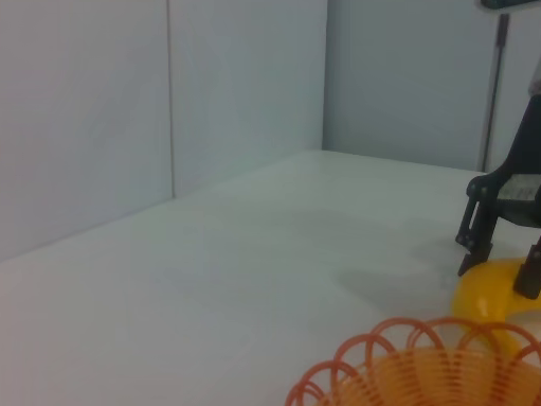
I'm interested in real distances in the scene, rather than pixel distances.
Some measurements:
What is the distance between the point at 11,207 and the point at 510,306, measured point to point? A rough figure will do.
Answer: Around 435 millimeters.
What is the distance between the point at 514,267 and the point at 105,137, measured point to point? A rough figure will do.
Answer: Around 416 millimeters.
What is the distance between the point at 181,237 and the point at 339,123, measured point to point? A rough figure will do.
Answer: Around 521 millimeters.
From the camera, how far is the point at 181,237? A rough figure will do.
Answer: Around 666 millimeters.
is the point at 339,123 further away than 600 millimeters from cam
Answer: Yes.
The point at 105,137 is how far from the camera? A rough figure will do.
Answer: Around 676 millimeters.
